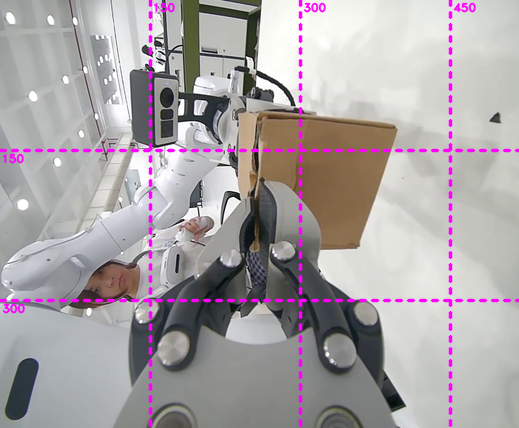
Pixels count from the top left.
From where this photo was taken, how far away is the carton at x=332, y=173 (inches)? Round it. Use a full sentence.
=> The picture puts the carton at x=332, y=173 at a depth of 5 in.
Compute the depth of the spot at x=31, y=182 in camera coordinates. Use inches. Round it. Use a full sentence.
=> Measured from the camera, the spot at x=31, y=182 is 158 in away.
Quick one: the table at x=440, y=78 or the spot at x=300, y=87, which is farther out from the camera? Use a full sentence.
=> Between the spot at x=300, y=87 and the table at x=440, y=78, the more distant from the lens is the spot at x=300, y=87.
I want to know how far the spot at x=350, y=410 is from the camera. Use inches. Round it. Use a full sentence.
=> The camera sees the spot at x=350, y=410 at a depth of 2 in.
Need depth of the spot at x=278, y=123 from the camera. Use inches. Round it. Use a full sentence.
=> The distance between the lens and the spot at x=278, y=123 is 5 in.
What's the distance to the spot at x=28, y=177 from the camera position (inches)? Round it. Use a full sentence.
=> The z-distance from the camera to the spot at x=28, y=177 is 156 in.
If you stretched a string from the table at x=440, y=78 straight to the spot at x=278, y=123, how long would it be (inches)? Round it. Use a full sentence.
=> Between the table at x=440, y=78 and the spot at x=278, y=123, the distance is 6 in.
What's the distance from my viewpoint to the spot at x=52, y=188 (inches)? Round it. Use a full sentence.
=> The camera is separated from the spot at x=52, y=188 by 177 in.
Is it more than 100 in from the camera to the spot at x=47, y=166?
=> Yes.
